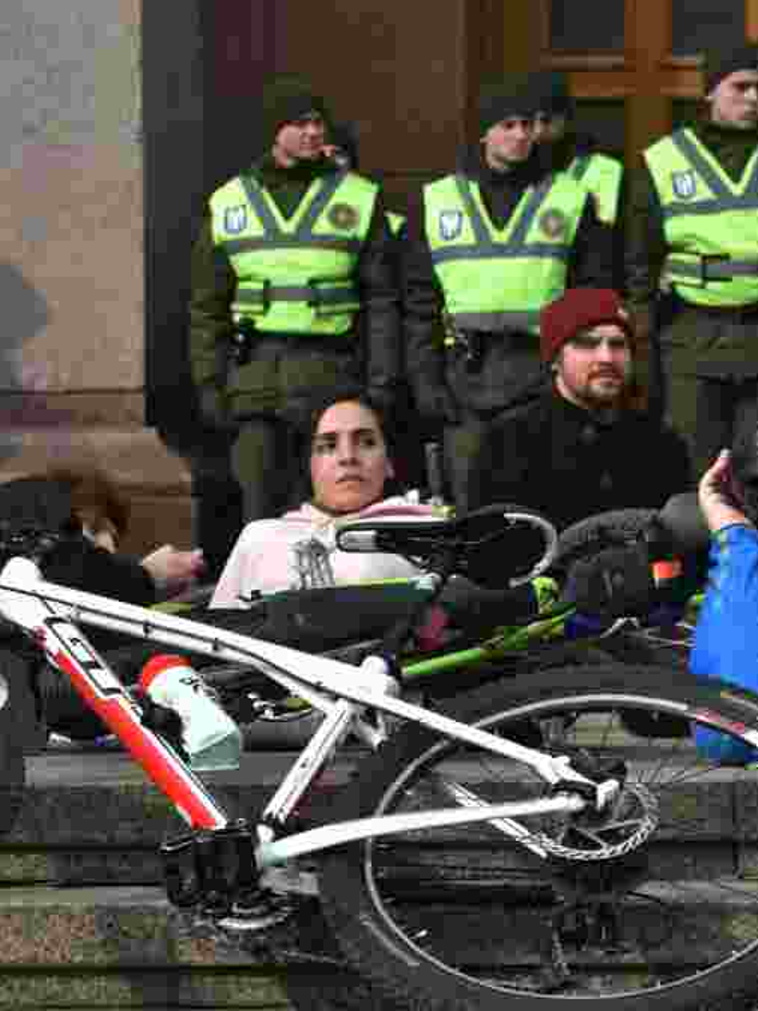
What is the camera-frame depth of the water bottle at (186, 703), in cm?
573.8
